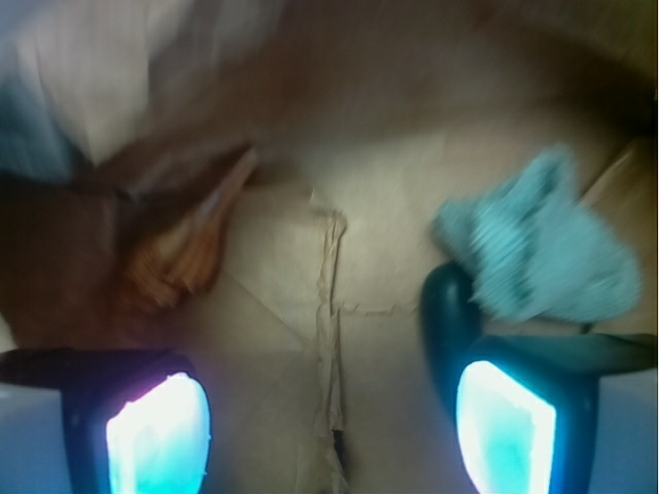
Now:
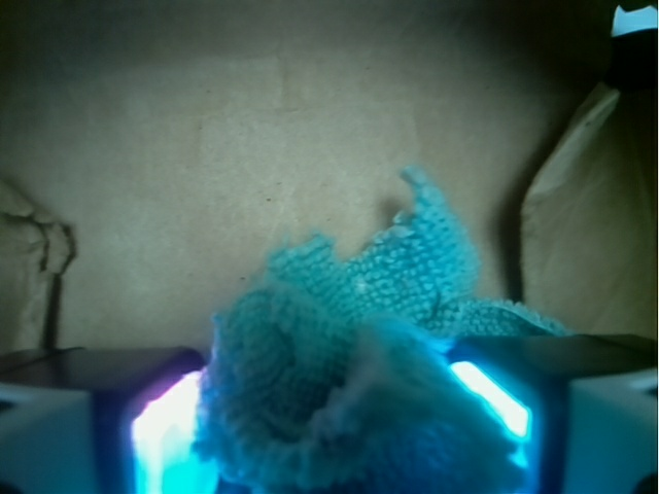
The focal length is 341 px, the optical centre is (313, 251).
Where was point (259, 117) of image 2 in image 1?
[432, 165]
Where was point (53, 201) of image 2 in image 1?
[337, 205]
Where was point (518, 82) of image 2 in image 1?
[586, 137]
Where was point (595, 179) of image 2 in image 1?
[635, 196]
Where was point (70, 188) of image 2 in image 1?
[344, 199]
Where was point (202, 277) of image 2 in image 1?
[402, 241]
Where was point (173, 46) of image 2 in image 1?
[391, 132]
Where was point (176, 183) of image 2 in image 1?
[391, 198]
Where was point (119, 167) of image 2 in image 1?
[366, 190]
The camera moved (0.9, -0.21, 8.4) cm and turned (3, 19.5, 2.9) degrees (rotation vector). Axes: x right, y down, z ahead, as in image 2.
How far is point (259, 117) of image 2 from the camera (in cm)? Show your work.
In image 1: (432, 165)
Lens distortion: small
Without the rotation = (432, 165) rotated by (-3, -19.5, -2.9) degrees = (307, 185)
Disparity in y = 185 - 117 = 68 px
Pixels from centre = 185 - 251 = -66 px
Depth = (focal length × move down - pixels from centre × move ahead) / disparity = (341 × (-0.21) - (-66) × 8.4) / 68 = (-71.61 - (-554.4)) / 68 = 482.79 / 68 = 7.1 cm
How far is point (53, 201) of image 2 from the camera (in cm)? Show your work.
In image 1: (337, 205)
Lens distortion: too large to triangulate
Estimated depth ≈ 6.3 cm
